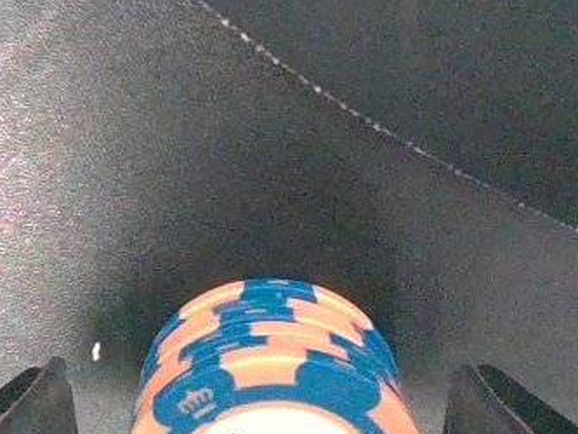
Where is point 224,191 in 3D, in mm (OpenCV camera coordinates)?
(-9, -4, 96)

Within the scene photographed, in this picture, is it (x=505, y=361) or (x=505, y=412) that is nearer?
(x=505, y=412)

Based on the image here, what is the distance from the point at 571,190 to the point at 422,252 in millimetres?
22

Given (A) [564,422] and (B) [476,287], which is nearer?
(A) [564,422]

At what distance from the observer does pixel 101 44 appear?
87 millimetres

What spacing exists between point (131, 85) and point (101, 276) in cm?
2.9

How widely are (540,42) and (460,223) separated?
27 mm

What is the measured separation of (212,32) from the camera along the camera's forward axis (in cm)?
8.8

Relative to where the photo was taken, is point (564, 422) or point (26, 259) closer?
point (564, 422)

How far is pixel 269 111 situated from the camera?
92mm

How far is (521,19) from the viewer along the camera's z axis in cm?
8.8

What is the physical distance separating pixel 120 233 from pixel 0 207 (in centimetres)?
1.8

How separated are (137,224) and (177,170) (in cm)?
1.0

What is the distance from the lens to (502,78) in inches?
3.56

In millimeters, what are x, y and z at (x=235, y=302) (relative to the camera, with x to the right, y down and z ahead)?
(-8, 12, 96)

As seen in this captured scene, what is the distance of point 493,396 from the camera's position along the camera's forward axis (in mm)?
82

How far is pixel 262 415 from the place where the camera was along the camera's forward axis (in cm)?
8.3

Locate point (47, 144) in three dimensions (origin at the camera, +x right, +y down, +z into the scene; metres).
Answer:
(-0.034, -0.010, 0.092)

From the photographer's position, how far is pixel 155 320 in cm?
10.2

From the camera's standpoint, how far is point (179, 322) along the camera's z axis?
9.9 centimetres
